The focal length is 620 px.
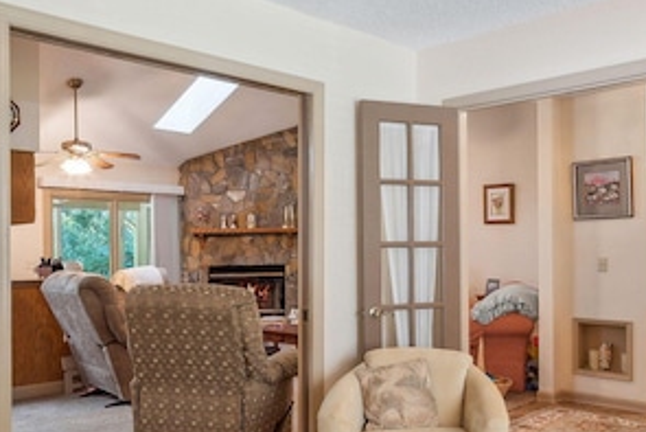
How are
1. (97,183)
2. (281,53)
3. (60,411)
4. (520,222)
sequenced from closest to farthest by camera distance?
1. (281,53)
2. (60,411)
3. (520,222)
4. (97,183)

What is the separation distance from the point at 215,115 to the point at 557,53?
4.36 meters

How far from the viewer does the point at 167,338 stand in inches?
144

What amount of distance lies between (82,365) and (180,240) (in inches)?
116

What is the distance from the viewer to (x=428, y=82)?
13.4ft

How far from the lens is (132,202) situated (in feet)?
27.2

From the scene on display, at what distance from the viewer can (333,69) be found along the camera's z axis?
363cm

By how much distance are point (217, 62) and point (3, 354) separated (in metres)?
1.62

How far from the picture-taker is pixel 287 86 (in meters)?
3.39

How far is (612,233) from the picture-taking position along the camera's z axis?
17.1 feet

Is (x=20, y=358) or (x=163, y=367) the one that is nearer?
(x=163, y=367)

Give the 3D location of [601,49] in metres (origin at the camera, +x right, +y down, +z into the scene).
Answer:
(1.45, -0.86, 3.34)

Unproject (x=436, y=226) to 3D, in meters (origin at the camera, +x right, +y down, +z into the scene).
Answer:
(0.69, 0.08, 3.81)

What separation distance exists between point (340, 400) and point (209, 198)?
581 cm

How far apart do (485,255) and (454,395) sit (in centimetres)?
348

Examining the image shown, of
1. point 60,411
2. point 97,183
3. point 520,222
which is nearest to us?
point 60,411

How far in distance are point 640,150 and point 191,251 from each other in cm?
546

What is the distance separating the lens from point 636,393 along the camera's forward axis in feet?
16.1

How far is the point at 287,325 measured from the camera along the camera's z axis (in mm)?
5005

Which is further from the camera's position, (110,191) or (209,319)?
(110,191)

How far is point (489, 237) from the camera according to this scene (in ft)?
20.6

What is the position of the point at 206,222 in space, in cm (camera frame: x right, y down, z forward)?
(-154, 11, 821)

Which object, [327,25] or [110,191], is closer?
[327,25]
